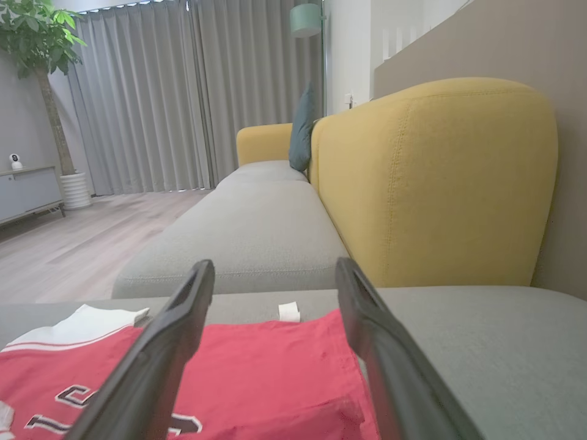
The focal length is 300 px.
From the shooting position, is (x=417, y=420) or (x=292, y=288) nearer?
(x=417, y=420)

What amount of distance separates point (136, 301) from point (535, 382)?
50.7 cm

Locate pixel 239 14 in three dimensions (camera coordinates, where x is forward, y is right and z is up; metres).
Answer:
(3.363, -0.583, 2.214)

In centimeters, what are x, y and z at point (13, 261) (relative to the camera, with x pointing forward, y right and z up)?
(167.5, -171.6, -24.7)

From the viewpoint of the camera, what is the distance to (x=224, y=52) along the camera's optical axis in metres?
3.451

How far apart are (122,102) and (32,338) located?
3.925 meters

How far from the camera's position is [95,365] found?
0.967ft

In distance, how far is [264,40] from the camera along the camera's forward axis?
343.7 cm

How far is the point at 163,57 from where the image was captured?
134.91 inches

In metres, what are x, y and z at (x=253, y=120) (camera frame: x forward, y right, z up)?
(3.648, -0.480, 1.179)

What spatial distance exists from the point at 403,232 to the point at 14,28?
3.698 m

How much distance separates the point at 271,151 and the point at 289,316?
8.537 ft

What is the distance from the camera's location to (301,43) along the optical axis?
11.338ft

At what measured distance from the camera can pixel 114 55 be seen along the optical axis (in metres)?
3.399

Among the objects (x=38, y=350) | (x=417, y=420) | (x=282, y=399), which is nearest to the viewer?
(x=417, y=420)

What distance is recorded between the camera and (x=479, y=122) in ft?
1.652

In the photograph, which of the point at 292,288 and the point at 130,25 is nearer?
the point at 292,288

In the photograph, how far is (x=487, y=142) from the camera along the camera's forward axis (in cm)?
50.8

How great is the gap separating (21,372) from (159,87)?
12.661 feet

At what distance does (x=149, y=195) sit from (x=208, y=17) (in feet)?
6.821

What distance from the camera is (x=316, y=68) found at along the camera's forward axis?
3526mm

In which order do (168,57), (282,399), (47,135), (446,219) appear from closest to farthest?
(282,399)
(446,219)
(47,135)
(168,57)
